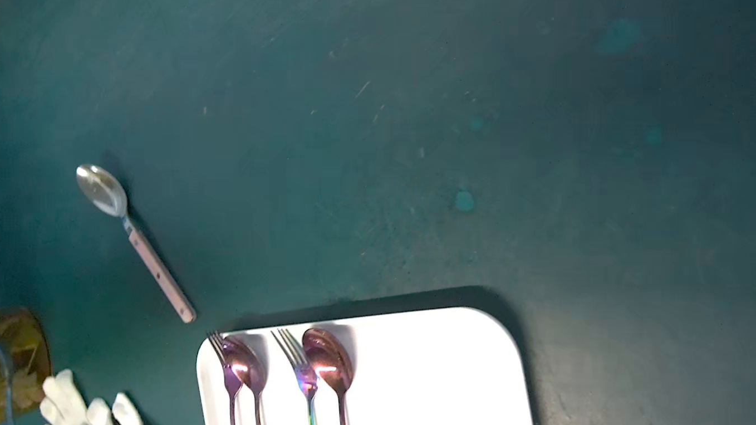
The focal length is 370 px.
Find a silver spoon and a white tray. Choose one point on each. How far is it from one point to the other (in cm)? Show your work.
Silver spoon: pixel (97, 183), depth ≈ 40.3 cm
White tray: pixel (431, 417), depth ≈ 26.5 cm
Difference across the image ≈ 39.7 cm
Depth difference = 40.3 - 26.5 = 13.8 cm
Straight-line distance = √(difference across the image² + depth difference²) = √(39.7² + 13.8²) = 42.0 cm
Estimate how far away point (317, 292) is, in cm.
30.6
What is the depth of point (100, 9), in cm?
42.0
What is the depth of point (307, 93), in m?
0.299
